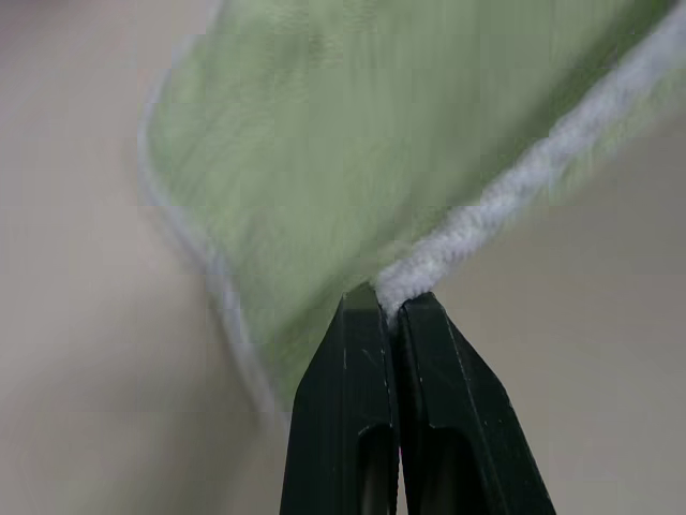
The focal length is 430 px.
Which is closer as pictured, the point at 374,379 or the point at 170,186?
the point at 374,379

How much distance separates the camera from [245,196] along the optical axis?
18.8cm

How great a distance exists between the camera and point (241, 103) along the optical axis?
8.73 inches

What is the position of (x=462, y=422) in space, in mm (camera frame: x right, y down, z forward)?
(17, 23, 60)

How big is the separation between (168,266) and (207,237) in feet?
0.071

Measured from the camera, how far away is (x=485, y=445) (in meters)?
0.057

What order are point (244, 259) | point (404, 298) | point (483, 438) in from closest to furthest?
point (483, 438) → point (404, 298) → point (244, 259)

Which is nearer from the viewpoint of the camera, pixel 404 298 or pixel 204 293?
pixel 404 298

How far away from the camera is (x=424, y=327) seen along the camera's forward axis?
0.074 metres

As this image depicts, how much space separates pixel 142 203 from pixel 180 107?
63 mm

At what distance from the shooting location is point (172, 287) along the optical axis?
0.182m

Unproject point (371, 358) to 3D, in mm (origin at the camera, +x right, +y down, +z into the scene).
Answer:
(4, 16, 67)

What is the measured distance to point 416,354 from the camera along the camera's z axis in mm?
69

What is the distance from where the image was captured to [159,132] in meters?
0.235

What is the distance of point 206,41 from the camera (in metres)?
0.263

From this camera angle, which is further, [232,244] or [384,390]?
[232,244]

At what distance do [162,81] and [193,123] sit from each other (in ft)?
0.182

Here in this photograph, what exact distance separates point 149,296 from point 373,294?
137 millimetres

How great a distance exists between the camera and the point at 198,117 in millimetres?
229

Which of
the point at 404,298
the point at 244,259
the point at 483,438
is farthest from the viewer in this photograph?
the point at 244,259

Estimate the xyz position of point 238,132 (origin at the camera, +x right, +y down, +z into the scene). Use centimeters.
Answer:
(-5.3, -6.4, 21.3)
